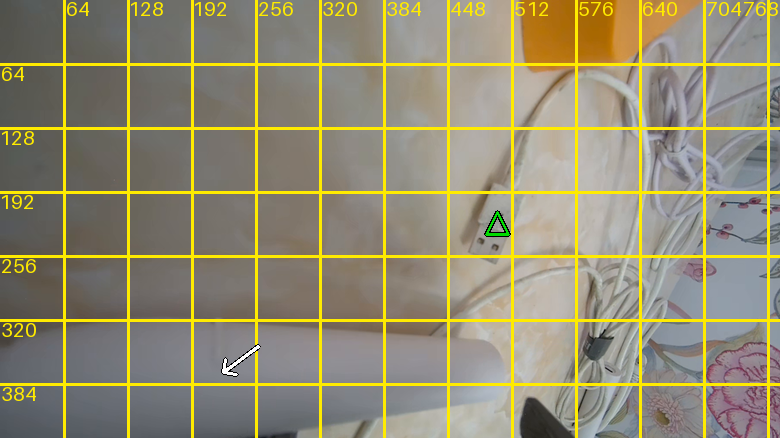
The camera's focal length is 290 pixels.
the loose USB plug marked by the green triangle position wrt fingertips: 34 mm to the right; 46 mm up; 45 mm forward.
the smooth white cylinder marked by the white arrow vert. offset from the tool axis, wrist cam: 40 mm up.
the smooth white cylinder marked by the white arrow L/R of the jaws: Left.
